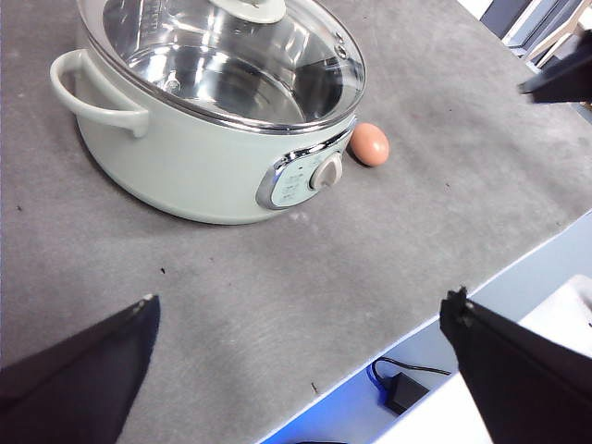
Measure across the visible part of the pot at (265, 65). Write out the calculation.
Physical span ~ 20.8 cm
Opposite edges: (72, 111), (353, 111)
Span in pixels = 353 - 72 = 281 px
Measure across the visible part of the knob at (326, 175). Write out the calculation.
Physical span ~ 3.5 cm
Opposite edges: (313, 189), (341, 161)
Span in pixels = sqrt((341 - 313)**2 + (189 - 161)**2) = 40 px
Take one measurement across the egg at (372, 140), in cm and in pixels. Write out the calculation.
Physical span ~ 4.5 cm
Opposite edges: (357, 157), (382, 131)
Span in pixels = sqrt((382 - 357)**2 + (157 - 131)**2) = 36 px
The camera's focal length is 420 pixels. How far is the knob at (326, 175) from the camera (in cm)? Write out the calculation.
Depth = focal length * physical span / span in pixels = 420 * 3.5 / 40 = 36.8 cm
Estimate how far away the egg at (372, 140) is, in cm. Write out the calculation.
Depth = focal length * physical span / span in pixels = 420 * 4.5 / 36 = 52.5 cm
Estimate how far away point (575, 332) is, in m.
0.492
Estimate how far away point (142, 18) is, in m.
0.374
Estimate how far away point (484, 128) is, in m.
0.693
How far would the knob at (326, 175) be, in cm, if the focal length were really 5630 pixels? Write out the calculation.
Depth = focal length * physical span / span in pixels = 5630 * 3.5 / 40 = 492.6 cm
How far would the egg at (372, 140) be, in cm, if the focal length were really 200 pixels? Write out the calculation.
Depth = focal length * physical span / span in pixels = 200 * 4.5 / 36 = 25.0 cm
